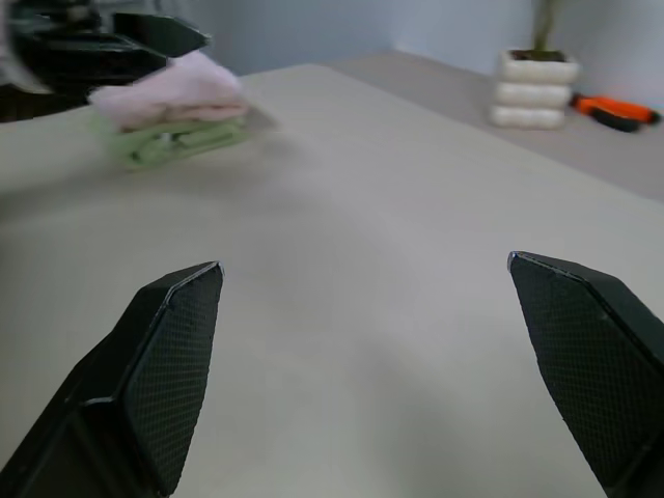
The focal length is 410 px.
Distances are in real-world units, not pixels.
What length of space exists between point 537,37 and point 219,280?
53.9 centimetres

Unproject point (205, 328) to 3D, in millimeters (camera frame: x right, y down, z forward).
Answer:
(-26, 17, 87)

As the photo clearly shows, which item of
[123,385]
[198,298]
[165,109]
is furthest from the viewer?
[165,109]

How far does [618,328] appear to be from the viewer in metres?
0.064

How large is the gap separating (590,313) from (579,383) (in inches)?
0.52

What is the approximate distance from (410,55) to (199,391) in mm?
855

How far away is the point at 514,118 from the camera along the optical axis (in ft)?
1.651

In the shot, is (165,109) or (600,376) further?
(165,109)

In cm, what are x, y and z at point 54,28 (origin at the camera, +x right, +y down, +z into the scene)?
(-17.2, -13.9, 25.6)

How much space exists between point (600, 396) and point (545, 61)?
20.19 inches

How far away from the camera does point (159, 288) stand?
0.074 meters

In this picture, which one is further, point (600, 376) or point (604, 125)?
point (604, 125)

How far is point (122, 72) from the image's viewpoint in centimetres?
26.7

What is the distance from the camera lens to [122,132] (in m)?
0.429

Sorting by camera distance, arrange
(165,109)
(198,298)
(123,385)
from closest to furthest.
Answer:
(123,385) < (198,298) < (165,109)

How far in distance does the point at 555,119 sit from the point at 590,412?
51.9cm

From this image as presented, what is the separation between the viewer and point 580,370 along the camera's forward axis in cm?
7.2

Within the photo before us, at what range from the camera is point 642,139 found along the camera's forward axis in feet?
1.551

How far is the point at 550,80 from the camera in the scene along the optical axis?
1.548ft

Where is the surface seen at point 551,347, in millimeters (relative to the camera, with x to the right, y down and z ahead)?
(46, 20, 83)

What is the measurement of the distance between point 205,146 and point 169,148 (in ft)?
0.139

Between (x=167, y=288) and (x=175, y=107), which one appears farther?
(x=175, y=107)

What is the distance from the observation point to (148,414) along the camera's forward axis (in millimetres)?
61
